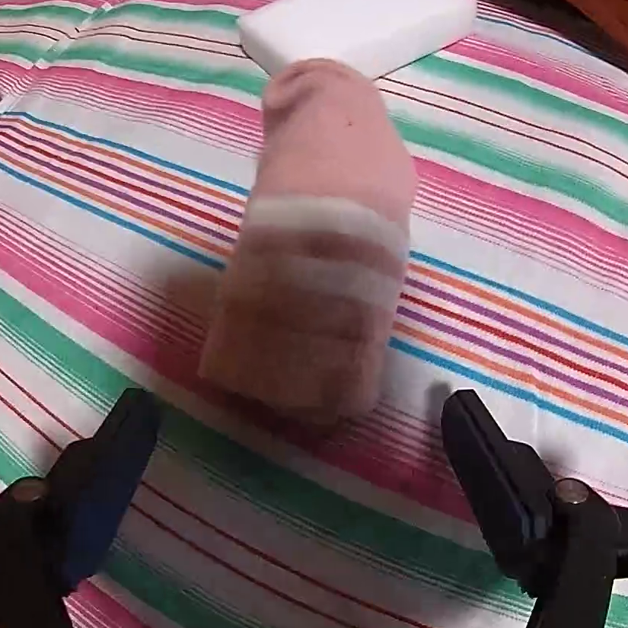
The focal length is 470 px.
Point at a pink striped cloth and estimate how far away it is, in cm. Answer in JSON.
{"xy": [310, 285], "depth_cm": 11.3}
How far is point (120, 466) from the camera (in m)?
0.087
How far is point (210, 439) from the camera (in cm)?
12.9
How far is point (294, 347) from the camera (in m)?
0.110
